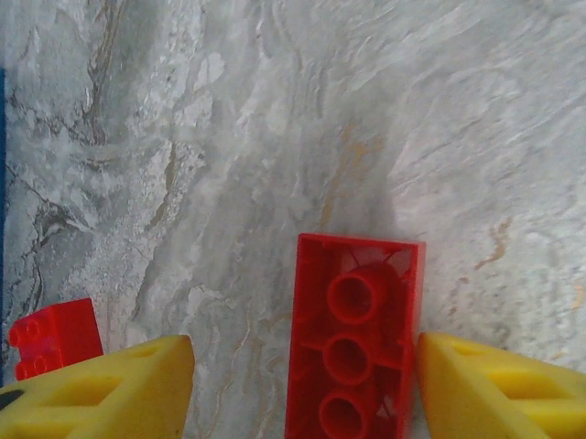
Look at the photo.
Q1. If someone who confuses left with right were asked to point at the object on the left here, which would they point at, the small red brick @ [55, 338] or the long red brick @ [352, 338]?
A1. The long red brick

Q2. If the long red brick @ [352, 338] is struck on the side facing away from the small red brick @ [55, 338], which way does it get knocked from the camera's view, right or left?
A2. Left

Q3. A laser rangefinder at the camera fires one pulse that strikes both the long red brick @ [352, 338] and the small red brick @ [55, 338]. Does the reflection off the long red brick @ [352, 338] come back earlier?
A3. Yes

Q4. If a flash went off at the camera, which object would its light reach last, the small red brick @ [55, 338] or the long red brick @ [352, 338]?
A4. The small red brick

